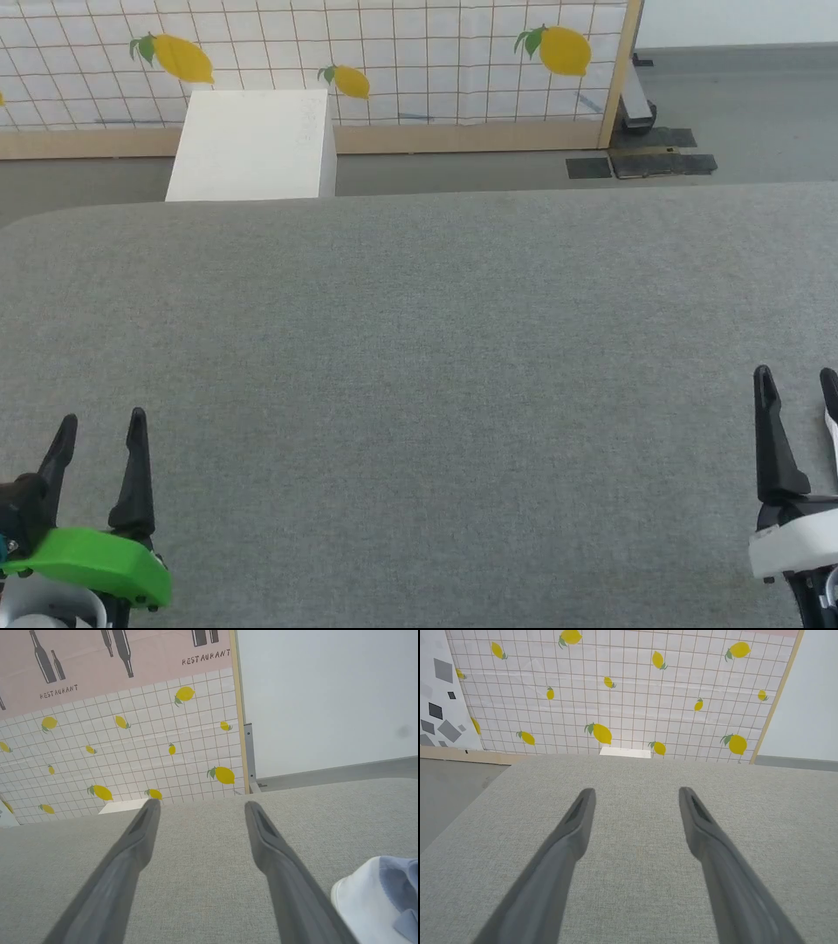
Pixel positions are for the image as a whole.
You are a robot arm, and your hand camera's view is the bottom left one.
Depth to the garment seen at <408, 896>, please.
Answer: 0.194 meters or so.
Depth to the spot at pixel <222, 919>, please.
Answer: 0.216 meters or so.
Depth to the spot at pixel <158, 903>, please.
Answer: 0.240 meters or so.
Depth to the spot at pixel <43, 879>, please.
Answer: 0.292 meters or so.
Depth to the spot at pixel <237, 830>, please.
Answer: 0.336 meters or so.
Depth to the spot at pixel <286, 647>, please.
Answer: 0.834 meters or so.
